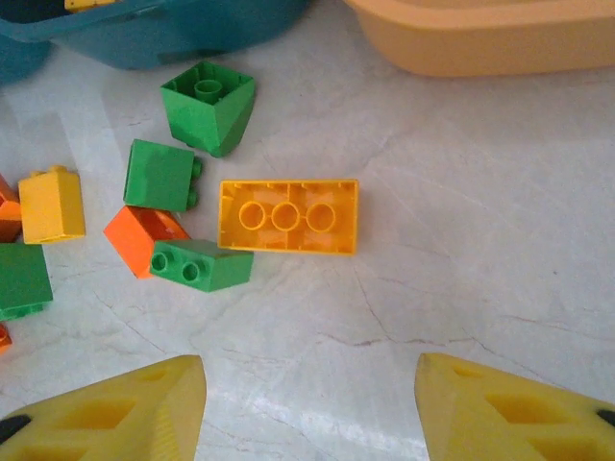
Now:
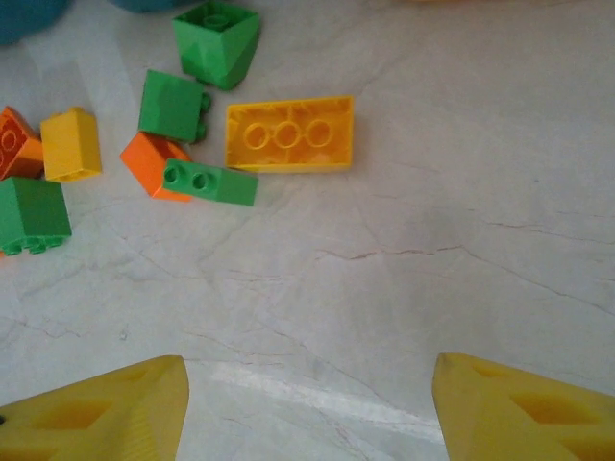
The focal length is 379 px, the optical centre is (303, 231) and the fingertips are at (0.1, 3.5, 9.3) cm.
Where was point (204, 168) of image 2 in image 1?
[195, 255]
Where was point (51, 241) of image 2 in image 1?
[30, 308]
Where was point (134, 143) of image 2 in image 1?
[118, 219]
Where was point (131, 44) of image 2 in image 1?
[116, 100]
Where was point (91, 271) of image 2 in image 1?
[74, 340]
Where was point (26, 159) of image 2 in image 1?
[3, 221]
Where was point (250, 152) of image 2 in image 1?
[245, 232]
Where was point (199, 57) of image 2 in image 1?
[189, 125]
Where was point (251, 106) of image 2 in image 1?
[246, 182]
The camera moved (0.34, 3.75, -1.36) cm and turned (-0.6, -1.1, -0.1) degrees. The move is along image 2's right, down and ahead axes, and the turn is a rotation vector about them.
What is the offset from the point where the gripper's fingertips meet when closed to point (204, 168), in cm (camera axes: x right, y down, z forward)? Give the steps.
Match in image 1: (195, 255)
Lens distortion: small
With the camera's turn undone = (195, 255) rotated by (0.6, 1.1, 0.1) degrees = (203, 251)
Shift in y = 251 - 168 = 83 px
Pixels from centre = 251 - 231 = 20 px
Depth = (focal length × move down - pixels from centre × move ahead) / shift = (379 × 3.75 - 20 × (-1.36)) / 83 = (1421.25 - (-27.2)) / 83 = 1448.45 / 83 = 17.5 cm
Right of the camera = (x - centre x) × depth / focal length = (204 - 303) × 17.5 / 379 = -4.6 cm
Down from the camera = (y - centre y) × depth / focal length = (168 - 231) × 17.5 / 379 = -2.9 cm
From the fingertips = (right, down, depth) - fingertips = (-4.6, -2.9, 17.5) - (0.1, 3.5, 9.3) = (-4.7, -6.4, 8.2) cm
Would the fingertips close on that exact spot? no
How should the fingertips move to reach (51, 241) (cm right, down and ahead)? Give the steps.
Match in image 1: (30, 308)
Lens distortion: small
With the camera's turn undone = (30, 308) rotated by (0.6, 1.1, 0.1) degrees = (41, 302)
Shift in y = 302 - 241 = 61 px
Pixels from centre = 302 - 231 = 71 px
Depth = (focal length × move down - pixels from centre × move ahead) / shift = (379 × 3.75 - 71 × (-1.36)) / 61 = (1421.25 - (-96.56)) / 61 = 1517.81 / 61 = 24.9 cm
Right of the camera ≈ -16.7 cm
Down from the camera ≈ 0.6 cm
From the fingertips = (right, down, depth) - fingertips = (-16.7, 0.6, 24.9) - (0.1, 3.5, 9.3) = (-16.8, -2.9, 15.6) cm
Would the fingertips close on that exact spot? no
